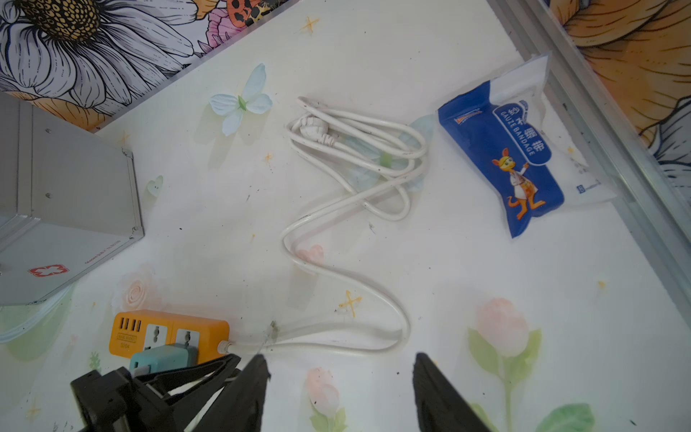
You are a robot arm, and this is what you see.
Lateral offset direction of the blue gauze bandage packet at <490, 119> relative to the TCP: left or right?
Right.
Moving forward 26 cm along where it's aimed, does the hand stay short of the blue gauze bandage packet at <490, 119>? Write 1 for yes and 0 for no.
0
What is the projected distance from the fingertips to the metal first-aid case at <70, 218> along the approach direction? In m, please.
0.205 m.
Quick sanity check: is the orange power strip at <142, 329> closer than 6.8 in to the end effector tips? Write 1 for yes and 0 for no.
0
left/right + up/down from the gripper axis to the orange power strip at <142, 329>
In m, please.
Left 0.256 m, down 0.162 m.
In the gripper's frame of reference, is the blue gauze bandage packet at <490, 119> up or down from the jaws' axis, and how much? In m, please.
Up 0.070 m.
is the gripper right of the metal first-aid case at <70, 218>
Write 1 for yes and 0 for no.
1
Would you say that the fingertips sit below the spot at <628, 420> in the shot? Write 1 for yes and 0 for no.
0.
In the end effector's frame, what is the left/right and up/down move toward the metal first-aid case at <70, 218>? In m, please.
Left 0.333 m, down 0.037 m.
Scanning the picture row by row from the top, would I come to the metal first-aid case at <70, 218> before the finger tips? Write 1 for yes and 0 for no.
1.
